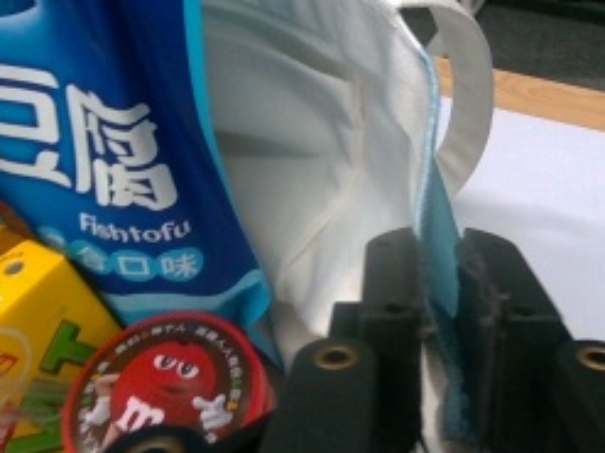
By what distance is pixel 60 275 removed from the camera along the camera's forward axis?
0.608ft

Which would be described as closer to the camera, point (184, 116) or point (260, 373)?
point (184, 116)

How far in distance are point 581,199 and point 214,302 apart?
23.4 centimetres

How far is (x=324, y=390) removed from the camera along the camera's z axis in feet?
0.213

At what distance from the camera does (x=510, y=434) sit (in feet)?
0.247

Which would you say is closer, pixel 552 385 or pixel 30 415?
pixel 552 385

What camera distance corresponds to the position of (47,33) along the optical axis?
5.82 inches

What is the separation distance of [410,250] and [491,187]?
251mm

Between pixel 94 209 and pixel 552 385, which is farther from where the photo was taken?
pixel 94 209

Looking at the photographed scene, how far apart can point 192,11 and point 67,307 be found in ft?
0.379

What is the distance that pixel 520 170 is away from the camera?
0.332 meters

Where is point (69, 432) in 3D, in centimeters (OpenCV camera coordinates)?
(-7.3, 6.6, 17.9)

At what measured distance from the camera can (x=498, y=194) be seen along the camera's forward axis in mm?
321

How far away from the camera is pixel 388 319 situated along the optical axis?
76mm

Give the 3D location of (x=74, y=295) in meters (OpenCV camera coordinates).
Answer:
(-0.076, 0.024, 0.193)

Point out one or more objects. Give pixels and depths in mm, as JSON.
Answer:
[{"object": "tin", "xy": [172, 393], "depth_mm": 180}]

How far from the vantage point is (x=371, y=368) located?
0.223 feet

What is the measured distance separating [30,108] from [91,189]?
0.027 metres
